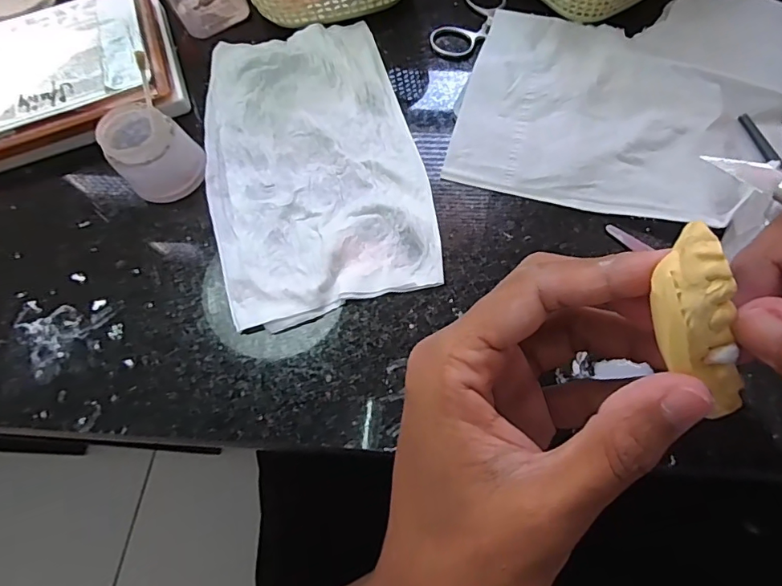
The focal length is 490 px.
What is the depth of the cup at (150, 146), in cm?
25.3
